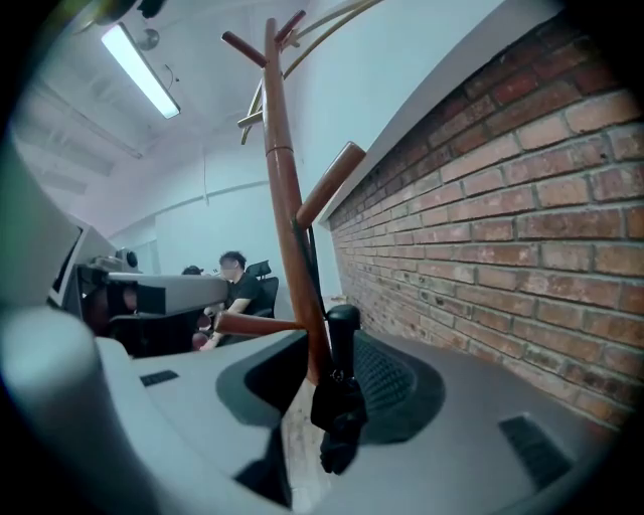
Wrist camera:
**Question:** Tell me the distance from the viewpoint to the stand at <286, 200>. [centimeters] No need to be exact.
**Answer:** 14 cm.

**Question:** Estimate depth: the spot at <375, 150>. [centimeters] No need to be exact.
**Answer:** 47 cm.

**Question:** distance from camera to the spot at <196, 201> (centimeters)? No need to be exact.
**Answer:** 168 cm.

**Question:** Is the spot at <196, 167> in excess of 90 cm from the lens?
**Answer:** Yes.

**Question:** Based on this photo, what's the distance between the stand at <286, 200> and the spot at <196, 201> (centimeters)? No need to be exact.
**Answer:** 246 cm.

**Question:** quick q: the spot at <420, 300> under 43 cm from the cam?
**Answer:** No.

